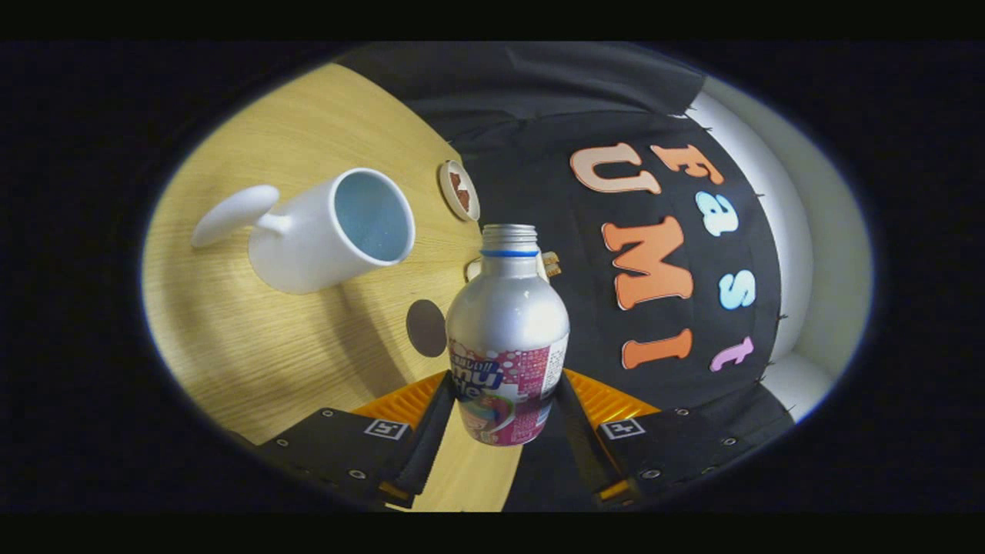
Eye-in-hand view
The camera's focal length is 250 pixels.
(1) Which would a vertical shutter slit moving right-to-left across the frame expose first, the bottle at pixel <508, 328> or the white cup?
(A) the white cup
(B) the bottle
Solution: B
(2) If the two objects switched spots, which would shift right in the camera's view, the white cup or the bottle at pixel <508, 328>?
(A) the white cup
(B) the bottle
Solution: A
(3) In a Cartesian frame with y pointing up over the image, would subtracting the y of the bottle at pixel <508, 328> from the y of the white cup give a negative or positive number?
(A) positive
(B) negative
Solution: A
